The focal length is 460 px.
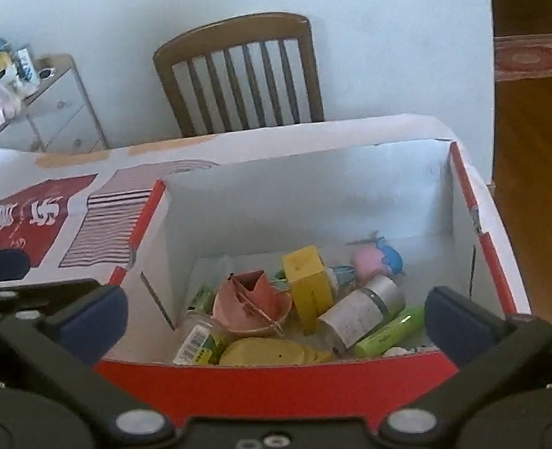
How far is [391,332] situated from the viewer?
0.338m

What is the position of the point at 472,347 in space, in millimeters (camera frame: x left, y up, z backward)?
(-47, -30, -100)

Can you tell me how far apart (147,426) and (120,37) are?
1412mm

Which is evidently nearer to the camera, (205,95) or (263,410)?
(263,410)

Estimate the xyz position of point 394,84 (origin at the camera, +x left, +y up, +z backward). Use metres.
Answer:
(-0.348, 0.406, -1.274)

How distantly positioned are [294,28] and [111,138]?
2.438 ft

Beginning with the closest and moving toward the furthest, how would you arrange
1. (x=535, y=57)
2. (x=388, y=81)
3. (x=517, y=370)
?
(x=517, y=370)
(x=388, y=81)
(x=535, y=57)

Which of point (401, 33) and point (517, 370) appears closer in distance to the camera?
point (517, 370)

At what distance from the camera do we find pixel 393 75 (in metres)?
1.256

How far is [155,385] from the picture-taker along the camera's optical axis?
25.6 cm

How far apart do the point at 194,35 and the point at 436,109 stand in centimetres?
74.8

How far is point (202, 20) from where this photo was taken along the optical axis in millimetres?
1207

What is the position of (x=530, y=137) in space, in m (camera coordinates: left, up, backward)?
(-1.114, 0.358, -1.763)

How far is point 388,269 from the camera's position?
0.396 m

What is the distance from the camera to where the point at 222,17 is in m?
1.197

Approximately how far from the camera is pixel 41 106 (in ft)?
3.778

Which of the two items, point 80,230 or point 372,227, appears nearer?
point 372,227

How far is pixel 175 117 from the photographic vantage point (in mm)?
1309

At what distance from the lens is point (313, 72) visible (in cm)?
122.3

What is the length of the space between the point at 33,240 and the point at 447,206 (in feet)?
1.778

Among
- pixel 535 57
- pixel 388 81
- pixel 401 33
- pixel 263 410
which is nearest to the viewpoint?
pixel 263 410

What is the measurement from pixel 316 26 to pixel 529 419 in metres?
1.272

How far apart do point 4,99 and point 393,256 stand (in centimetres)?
105.3
